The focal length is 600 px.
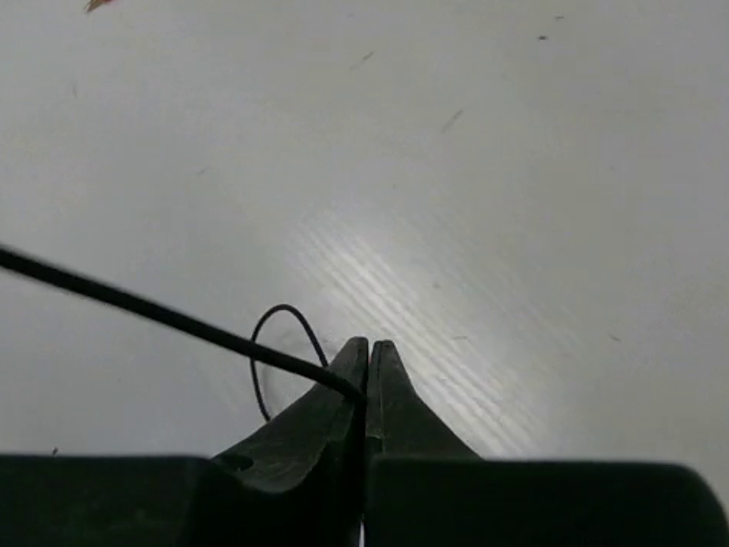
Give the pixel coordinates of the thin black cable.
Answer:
(75, 281)

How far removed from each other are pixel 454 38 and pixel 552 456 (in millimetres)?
209

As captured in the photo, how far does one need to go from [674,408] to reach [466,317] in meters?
0.088

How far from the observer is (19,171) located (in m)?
0.359

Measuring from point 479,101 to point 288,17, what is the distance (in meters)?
0.128

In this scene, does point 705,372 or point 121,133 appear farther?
point 121,133

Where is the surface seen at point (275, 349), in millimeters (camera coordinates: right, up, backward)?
(-40, -34, -274)

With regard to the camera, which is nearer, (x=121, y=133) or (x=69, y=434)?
(x=69, y=434)

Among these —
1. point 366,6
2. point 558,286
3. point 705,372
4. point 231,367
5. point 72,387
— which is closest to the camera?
point 705,372

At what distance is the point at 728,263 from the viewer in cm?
23.3

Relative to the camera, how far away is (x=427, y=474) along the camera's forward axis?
0.033 m

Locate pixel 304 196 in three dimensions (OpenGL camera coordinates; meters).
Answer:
(-0.029, 0.038, -0.299)

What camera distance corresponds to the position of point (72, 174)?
0.346m

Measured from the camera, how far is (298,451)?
80 mm

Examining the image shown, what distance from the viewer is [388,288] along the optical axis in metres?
0.269

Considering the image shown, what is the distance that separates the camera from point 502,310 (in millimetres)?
252

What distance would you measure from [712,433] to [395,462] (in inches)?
8.87

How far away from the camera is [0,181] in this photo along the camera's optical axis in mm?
360
